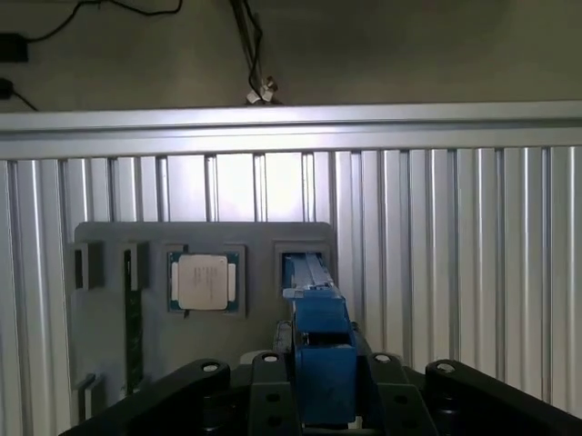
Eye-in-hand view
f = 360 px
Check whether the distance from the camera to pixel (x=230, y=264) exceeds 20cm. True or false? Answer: True.
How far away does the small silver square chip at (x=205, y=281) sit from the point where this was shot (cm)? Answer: 26.8cm.
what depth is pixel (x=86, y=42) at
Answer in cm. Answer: 106.7cm.
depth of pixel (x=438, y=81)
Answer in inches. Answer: 43.3in.
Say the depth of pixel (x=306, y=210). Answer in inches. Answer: 11.5in.
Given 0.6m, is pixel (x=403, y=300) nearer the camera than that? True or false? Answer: True.
